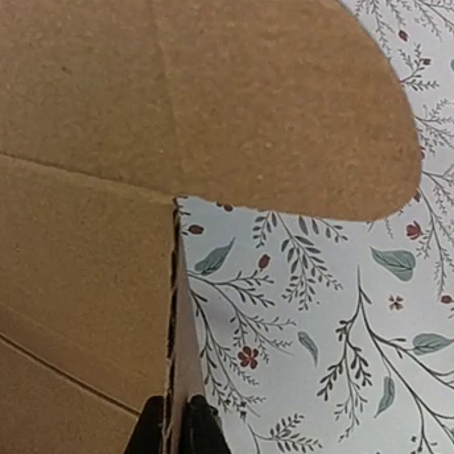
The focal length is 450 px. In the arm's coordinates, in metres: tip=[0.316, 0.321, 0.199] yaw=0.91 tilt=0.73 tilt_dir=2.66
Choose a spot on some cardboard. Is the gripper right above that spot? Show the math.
Cardboard: pixel (98, 69)
Where the gripper would land: (175, 414)
Gap right in the image ≈ -0.004 m
Gap up in the image ≈ 0.060 m
Image right, in the arm's axes = (cos(yaw), sin(yaw)) = (cos(0.91), sin(0.91)) = (0.614, 0.790)
Image up, in the arm's axes = (-sin(yaw), cos(yaw)) = (-0.790, 0.614)
Move = gap right · image right + gap up · image up = -0.004 · (0.614, 0.790) + 0.060 · (-0.790, 0.614) = (-0.050, 0.034) m
New position = tip + move = (0.316, 0.321) + (-0.050, 0.034) = (0.266, 0.355) m
Distance to move = √((-0.050)² + 0.034²) = 0.060 m
Lined up (within 0.02 m)? 0.060 ≥ 0.02, so no
